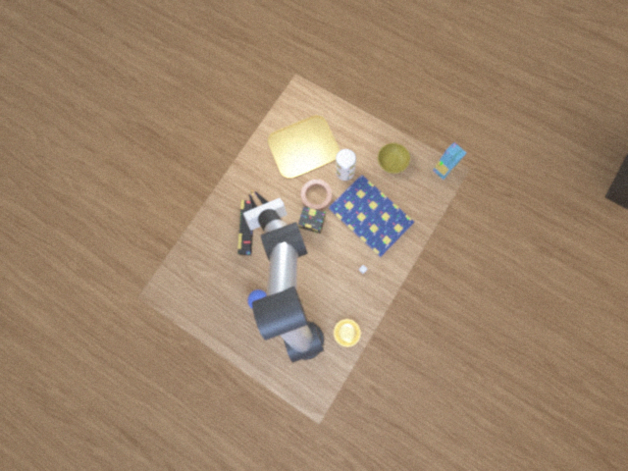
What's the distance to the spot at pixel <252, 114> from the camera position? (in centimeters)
Close to 230 cm.
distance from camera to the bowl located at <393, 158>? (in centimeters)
137 cm, roughly.
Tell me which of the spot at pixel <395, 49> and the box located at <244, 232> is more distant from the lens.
The more distant is the spot at pixel <395, 49>.
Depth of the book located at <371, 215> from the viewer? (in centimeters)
About 132 cm.
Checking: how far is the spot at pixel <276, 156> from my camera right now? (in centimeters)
It's 139 cm away.
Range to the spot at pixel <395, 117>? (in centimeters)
That's 225 cm.
